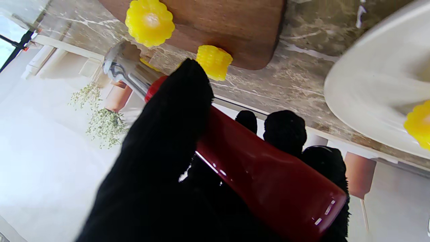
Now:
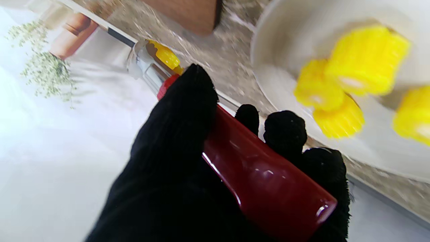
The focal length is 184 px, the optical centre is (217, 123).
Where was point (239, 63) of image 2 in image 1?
[294, 86]
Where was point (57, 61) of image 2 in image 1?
[113, 114]
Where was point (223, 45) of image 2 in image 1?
[275, 73]
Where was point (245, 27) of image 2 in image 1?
[305, 54]
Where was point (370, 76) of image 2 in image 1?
out of view
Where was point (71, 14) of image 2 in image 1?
hidden
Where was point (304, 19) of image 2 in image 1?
[392, 39]
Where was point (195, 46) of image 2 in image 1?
[242, 77]
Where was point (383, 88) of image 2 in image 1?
out of view
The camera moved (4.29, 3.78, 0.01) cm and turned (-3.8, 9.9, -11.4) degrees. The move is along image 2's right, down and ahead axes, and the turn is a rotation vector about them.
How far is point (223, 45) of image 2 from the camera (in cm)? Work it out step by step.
Match in image 1: (275, 73)
Lens distortion: small
Corrected for the turn = (275, 73) rotated by (3.8, -9.9, 11.4) degrees = (252, 71)
Disparity in x = 252 - 223 = 29 px
Pixels from centre = 252 - 217 = 35 px
Depth = (focal length · move right - pixels from centre · move ahead) / disparity = (184 · 4.29 - 35 · 0.01) / 29 = (789.36 - 0.35) / 29 = 789.01 / 29 = 27.2 cm
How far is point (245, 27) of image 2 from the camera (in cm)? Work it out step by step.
Match in image 1: (305, 54)
Lens distortion: small
Corrected for the turn = (305, 54) rotated by (3.8, -9.9, 11.4) degrees = (282, 60)
Disparity in x = 282 - 245 = 37 px
Pixels from centre = 282 - 217 = 65 px
Depth = (focal length · move right - pixels from centre · move ahead) / disparity = (184 · 4.29 - 65 · 0.01) / 37 = (789.36 - 0.65) / 37 = 788.71 / 37 = 21.3 cm
